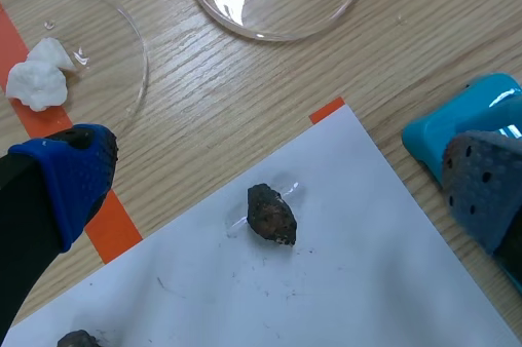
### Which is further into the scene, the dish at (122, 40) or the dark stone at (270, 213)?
The dish.

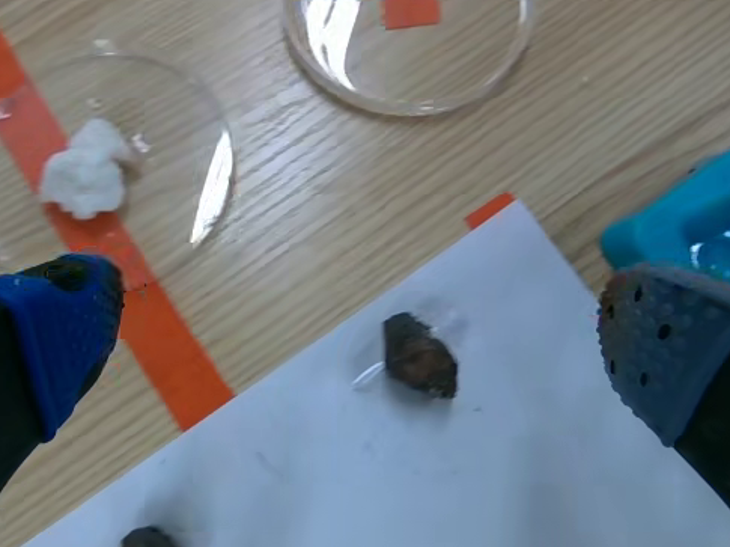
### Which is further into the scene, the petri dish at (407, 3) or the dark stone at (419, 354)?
The petri dish.

